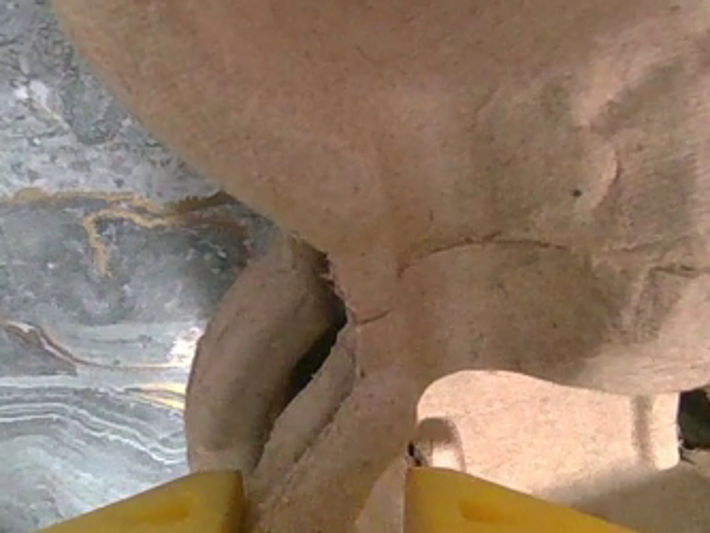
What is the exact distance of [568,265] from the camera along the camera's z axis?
0.266ft

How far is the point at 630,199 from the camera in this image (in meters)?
0.08

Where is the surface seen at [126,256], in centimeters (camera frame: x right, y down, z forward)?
(-4.0, -0.2, 14.4)

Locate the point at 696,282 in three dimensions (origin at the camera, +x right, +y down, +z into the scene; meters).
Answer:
(0.032, 0.001, 0.080)

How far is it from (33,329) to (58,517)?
0.141 ft

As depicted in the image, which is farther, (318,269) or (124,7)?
(318,269)

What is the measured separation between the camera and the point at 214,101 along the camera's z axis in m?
0.07

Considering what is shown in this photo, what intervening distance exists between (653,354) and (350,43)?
4.2 centimetres

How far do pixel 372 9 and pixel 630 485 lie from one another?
0.10 metres

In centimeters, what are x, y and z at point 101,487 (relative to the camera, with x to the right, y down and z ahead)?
(-5.0, 4.3, 16.5)

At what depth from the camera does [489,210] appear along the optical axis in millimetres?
80

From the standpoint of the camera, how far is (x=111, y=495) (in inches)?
6.54

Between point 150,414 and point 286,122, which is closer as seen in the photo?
point 286,122

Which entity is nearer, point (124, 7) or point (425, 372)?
point (124, 7)

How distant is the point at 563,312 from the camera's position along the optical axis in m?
0.08

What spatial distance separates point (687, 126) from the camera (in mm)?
74

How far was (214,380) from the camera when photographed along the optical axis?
0.324 ft

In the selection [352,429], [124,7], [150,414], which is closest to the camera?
[124,7]

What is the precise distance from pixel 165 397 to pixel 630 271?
10.3 centimetres

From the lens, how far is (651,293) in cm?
8.1

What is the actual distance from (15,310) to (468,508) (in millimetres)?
95

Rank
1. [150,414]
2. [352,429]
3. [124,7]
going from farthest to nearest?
[150,414], [352,429], [124,7]
